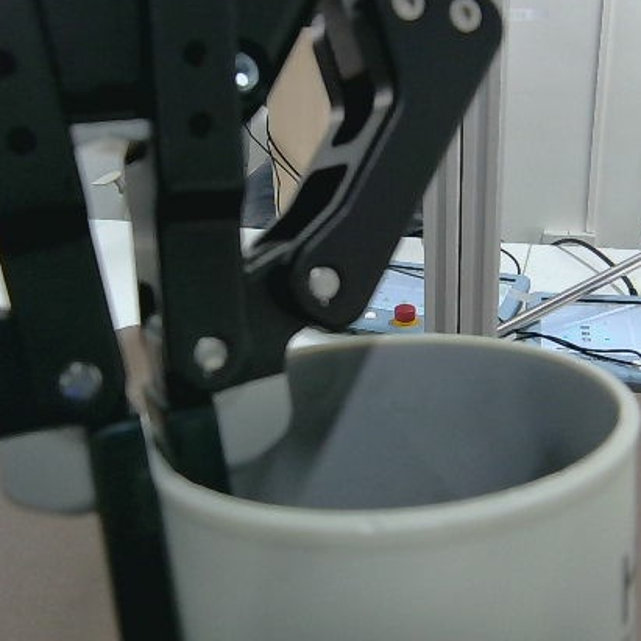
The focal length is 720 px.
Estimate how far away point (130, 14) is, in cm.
9.6
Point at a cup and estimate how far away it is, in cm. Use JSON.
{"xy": [460, 515], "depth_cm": 8.7}
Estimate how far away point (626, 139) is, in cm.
235.0
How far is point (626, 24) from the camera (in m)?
2.235
